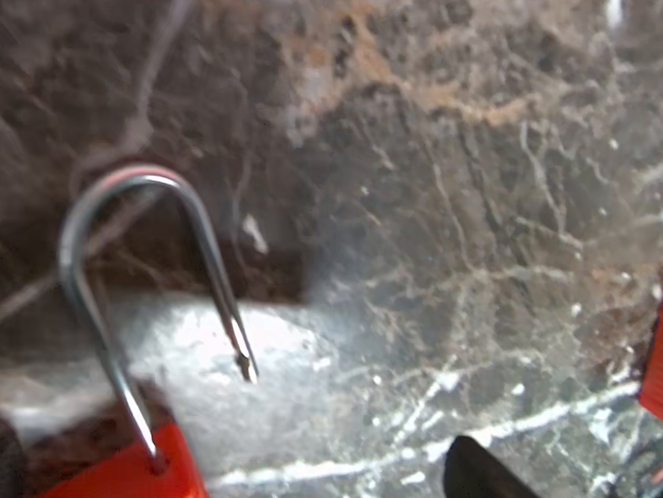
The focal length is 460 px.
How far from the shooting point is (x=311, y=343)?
120 mm

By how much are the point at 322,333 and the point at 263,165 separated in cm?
4.6

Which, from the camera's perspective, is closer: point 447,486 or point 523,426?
point 447,486

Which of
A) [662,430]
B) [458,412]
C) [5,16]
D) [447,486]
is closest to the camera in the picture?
[5,16]

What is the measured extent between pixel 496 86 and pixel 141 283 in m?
0.095

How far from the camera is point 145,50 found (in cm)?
7.3

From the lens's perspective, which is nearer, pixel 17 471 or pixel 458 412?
pixel 17 471

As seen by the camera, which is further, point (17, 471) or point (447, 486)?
point (447, 486)

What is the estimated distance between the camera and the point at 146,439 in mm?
98

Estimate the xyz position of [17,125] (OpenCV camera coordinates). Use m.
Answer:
(-0.053, -0.019, 0.067)

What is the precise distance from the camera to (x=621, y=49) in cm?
13.9

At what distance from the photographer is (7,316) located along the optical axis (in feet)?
0.254

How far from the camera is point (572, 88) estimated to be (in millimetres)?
135

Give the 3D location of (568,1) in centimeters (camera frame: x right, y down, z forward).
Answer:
(5.6, -5.7, 12.2)

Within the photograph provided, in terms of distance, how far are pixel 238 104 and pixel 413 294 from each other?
0.232 ft

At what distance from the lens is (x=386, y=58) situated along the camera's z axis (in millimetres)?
101

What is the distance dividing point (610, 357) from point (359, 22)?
0.530 ft

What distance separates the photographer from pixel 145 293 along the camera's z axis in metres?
0.091

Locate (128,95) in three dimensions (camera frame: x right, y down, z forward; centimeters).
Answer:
(-3.6, -2.6, 7.5)

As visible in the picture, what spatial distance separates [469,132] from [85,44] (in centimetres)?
9.1

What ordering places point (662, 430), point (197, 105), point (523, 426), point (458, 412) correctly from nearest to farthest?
point (197, 105) < point (458, 412) < point (523, 426) < point (662, 430)

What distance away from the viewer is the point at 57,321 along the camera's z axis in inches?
3.27

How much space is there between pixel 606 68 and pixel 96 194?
0.135 meters
